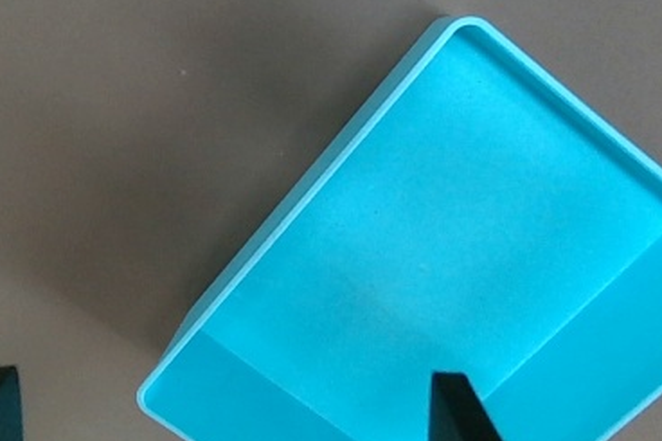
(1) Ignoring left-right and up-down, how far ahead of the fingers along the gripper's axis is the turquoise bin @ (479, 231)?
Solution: 12.8 inches
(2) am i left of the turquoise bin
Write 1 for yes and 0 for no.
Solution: 1
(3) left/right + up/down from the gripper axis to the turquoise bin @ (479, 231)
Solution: right: 6.2 inches / down: 1.8 inches
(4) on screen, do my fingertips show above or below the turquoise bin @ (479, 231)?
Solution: below
